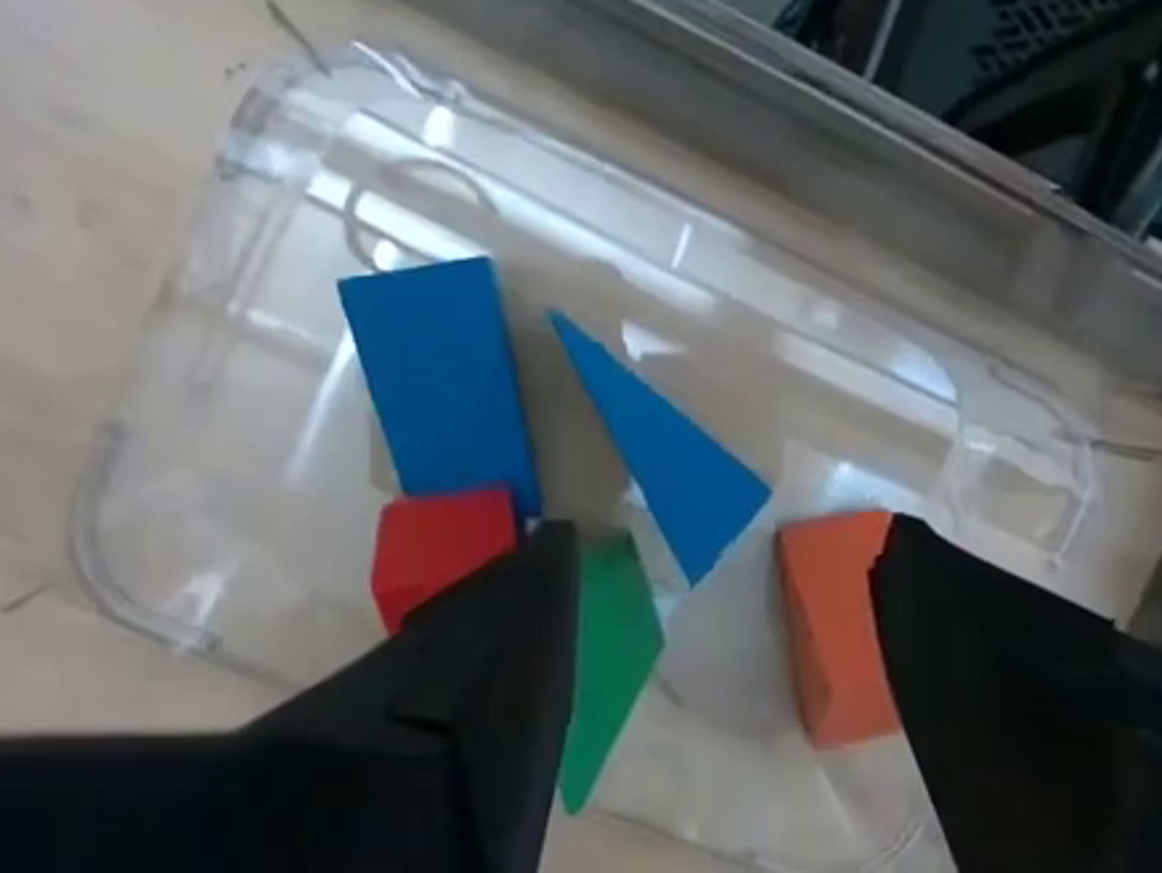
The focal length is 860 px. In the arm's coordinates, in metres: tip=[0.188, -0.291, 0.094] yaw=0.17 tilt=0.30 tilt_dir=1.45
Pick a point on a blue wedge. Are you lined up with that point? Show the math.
Blue wedge: pixel (661, 463)
Where the gripper would land: (669, 465)
Gap right in the picture ≈ -0.001 m
Gap up in the picture ≈ 0.000 m
Picture right, in the arm's axes = (cos(yaw), sin(yaw)) = (cos(0.17), sin(0.17)) = (0.986, 0.169)
Picture up, in the arm's axes = (-sin(yaw), cos(yaw)) = (-0.169, 0.986)
Move = gap right × picture right + gap up × picture up = -0.001 × (0.986, 0.169) + 0.000 × (-0.169, 0.986) = (-0.001, 0.000) m
Target = tip + move = (0.188, -0.291) + (-0.001, 0.000) = (0.187, -0.291) m
Distance to move = √((-0.001)² + 0.000²) = 0.001 m
Lined up (within 0.02 m)? 0.001 < 0.02, so yes
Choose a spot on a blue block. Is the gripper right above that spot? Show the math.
Blue block: pixel (436, 370)
Where the gripper would land: (669, 465)
Gap right in the picture ≈ -0.048 m
Gap up in the picture ≈ 0.019 m
Picture right, in the arm's axes = (cos(yaw), sin(yaw)) = (cos(0.17), sin(0.17)) = (0.986, 0.169)
Picture up, in the arm's axes = (-sin(yaw), cos(yaw)) = (-0.169, 0.986)
Move = gap right × picture right + gap up × picture up = -0.048 × (0.986, 0.169) + 0.019 × (-0.169, 0.986) = (-0.051, 0.011) m
Target = tip + move = (0.188, -0.291) + (-0.051, 0.011) = (0.137, -0.280) m
Distance to move = √((-0.051)² + 0.011²) = 0.052 m
Lined up (within 0.02 m)? 0.052 ≥ 0.02, so no
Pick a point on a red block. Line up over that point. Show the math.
Red block: pixel (441, 558)
Where the gripper would land: (669, 465)
Gap right in the picture ≈ -0.048 m
Gap up in the picture ≈ -0.020 m
Picture right, in the arm's axes = (cos(yaw), sin(yaw)) = (cos(0.17), sin(0.17)) = (0.986, 0.169)
Picture up, in the arm's axes = (-sin(yaw), cos(yaw)) = (-0.169, 0.986)
Move = gap right × picture right + gap up × picture up = -0.048 × (0.986, 0.169) + (-0.020) × (-0.169, 0.986) = (-0.044, -0.028) m
Target = tip + move = (0.188, -0.291) + (-0.044, -0.028) = (0.144, -0.319) m
Distance to move = √((-0.044)² + (-0.028)²) = 0.052 m
Lined up before moving (within 0.02 m)? 0.052 ≥ 0.02, so no
